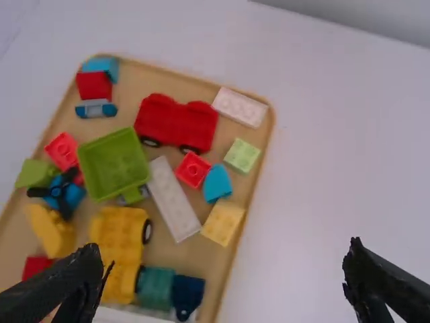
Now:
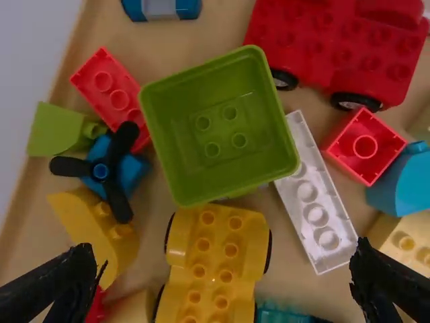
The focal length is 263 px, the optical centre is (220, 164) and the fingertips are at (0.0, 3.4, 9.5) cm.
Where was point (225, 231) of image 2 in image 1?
[122, 220]
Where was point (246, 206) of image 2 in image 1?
[136, 207]
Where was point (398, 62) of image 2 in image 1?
[204, 129]
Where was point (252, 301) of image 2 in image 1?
[139, 261]
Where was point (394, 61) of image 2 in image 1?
[202, 129]
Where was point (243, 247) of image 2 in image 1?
[131, 228]
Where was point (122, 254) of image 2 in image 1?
[66, 239]
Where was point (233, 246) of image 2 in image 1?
[126, 228]
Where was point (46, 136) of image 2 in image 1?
[26, 175]
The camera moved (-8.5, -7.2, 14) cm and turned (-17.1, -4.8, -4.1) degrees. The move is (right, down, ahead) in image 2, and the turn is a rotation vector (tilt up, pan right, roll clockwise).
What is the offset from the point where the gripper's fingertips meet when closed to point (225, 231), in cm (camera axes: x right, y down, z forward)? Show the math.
Match in image 1: (122, 220)
Lens distortion: small
Without the rotation = (122, 220) rotated by (17.1, 4.8, 4.1) degrees = (147, 134)
Shift in y = 134 - 231 = -97 px
Pixels from centre = 134 - 164 = -30 px
Depth = (focal length · move down - pixels from centre · move ahead) / shift = (263 · (-7.2) - (-30) · 14) / (-97) = (-1893.6 - (-420)) / (-97) = -1473.6 / (-97) = 15.2 cm
Right of the camera = (x - centre x) · depth / focal length = (225 - 220) · 15.2 / 263 = 0.3 cm
Down from the camera = (y - centre y) · depth / focal length = (231 - 164) · 15.2 / 263 = 3.9 cm
Offset = (right, down, depth) - fingertips = (0.3, 3.9, 15.2) - (0.0, 3.4, 9.5) = (0.3, 0.5, 5.7) cm
If I closed now, would that point be between the fingertips? no
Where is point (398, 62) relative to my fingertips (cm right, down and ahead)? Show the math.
Match in image 1: (204, 129)
Lens distortion: small
Without the rotation = (204, 129) rotated by (17.1, 4.8, 4.1) degrees = (232, 43)
Shift in x = 232 - 398 = -166 px
Pixels from centre = 232 - 220 = 12 px
Depth = (focal length · move right - pixels from centre · move ahead) / shift = (263 · (-8.5) - 12 · 14) / (-166) = (-2235.5 - 168) / (-166) = -2403.5 / (-166) = 14.5 cm
Right of the camera = (x - centre x) · depth / focal length = (398 - 220) · 14.5 / 263 = 9.8 cm
Down from the camera = (y - centre y) · depth / focal length = (62 - 164) · 14.5 / 263 = -5.6 cm
Offset = (right, down, depth) - fingertips = (9.8, -5.6, 14.5) - (0.0, 3.4, 9.5) = (9.8, -9.0, 5.0) cm
If I closed now, would that point be between the fingertips? no
